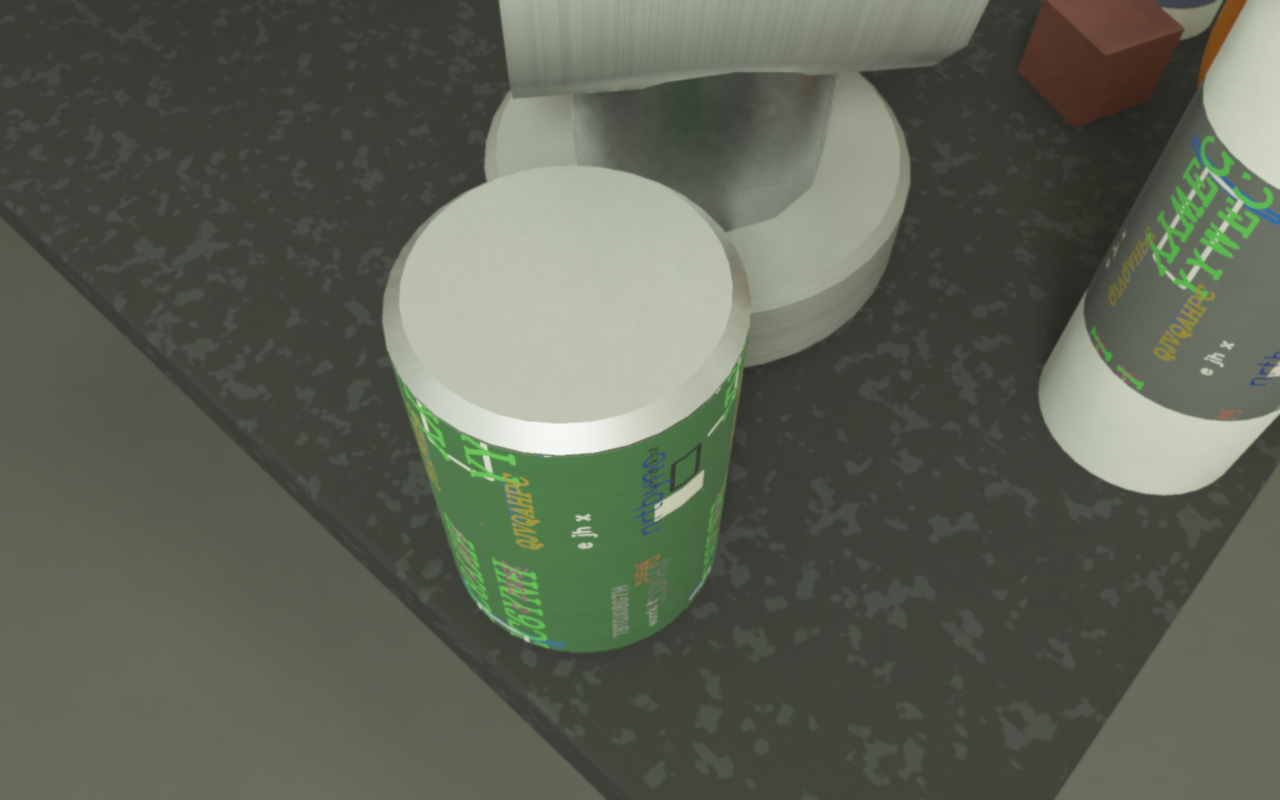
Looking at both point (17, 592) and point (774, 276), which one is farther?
point (17, 592)

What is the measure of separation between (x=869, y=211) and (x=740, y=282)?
0.412ft

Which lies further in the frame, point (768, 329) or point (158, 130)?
point (158, 130)

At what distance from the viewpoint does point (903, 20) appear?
0.828 ft

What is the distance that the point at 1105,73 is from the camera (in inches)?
14.87

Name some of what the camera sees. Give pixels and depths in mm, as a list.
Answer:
- can (573, 396): 198 mm

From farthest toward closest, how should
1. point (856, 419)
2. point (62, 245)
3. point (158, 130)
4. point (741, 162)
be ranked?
point (158, 130)
point (62, 245)
point (856, 419)
point (741, 162)

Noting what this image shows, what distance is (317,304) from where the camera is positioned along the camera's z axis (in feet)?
1.146

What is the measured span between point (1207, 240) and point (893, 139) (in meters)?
0.122

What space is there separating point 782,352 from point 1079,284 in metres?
0.108

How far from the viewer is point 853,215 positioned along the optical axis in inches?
12.81

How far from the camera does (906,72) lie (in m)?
0.414

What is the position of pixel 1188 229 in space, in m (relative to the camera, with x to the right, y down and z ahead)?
(0.126, -0.039, 0.246)

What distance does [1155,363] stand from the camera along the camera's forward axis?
0.897ft

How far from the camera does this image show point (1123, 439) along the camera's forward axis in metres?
0.299

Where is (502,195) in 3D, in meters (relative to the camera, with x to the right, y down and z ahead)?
(-0.029, -0.043, 0.226)

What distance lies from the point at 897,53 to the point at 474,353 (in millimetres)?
138

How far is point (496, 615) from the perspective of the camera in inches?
10.95
